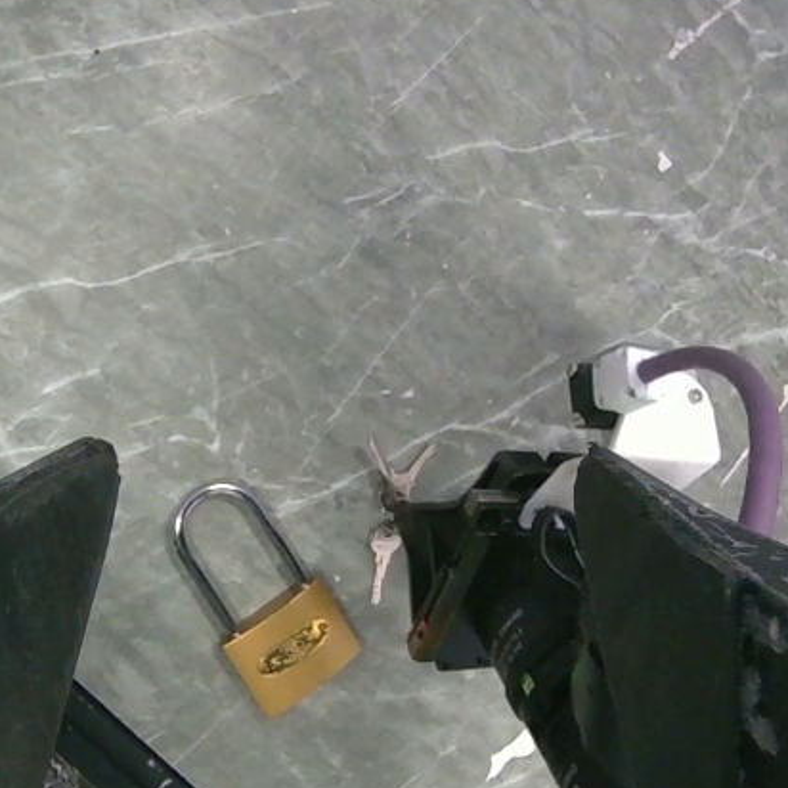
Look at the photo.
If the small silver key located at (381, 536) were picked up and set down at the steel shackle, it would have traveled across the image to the left.
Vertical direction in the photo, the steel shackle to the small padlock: down.
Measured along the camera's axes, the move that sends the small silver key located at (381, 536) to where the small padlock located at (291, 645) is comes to 44 mm left, 45 mm down and 35 mm back.
